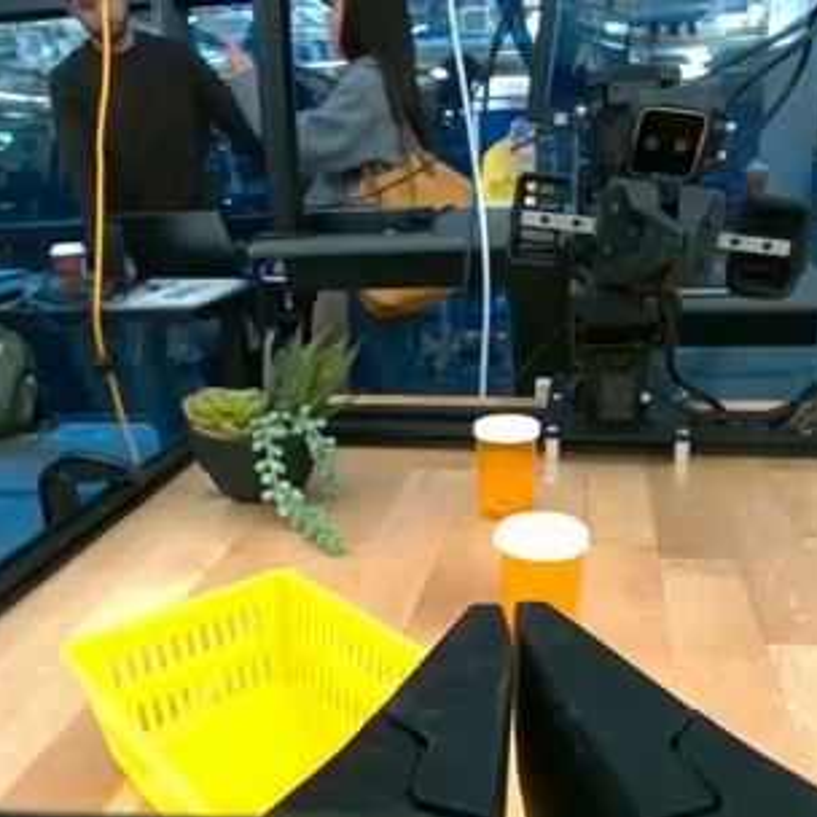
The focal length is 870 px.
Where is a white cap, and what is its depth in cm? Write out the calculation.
Location: (544, 536)
Opposite edges: (495, 537), (589, 537)
Size in pixels = 589 − 495 = 94 px
Real size ≈ 4.6 cm
Depth = focal length × real size / size in pixels = 870 × 4.6 / 94 = 42.6 cm
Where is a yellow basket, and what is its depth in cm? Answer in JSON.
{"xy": [237, 683], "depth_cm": 40.8}
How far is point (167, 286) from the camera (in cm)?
226.1
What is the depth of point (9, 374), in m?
3.573
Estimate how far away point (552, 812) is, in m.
0.085
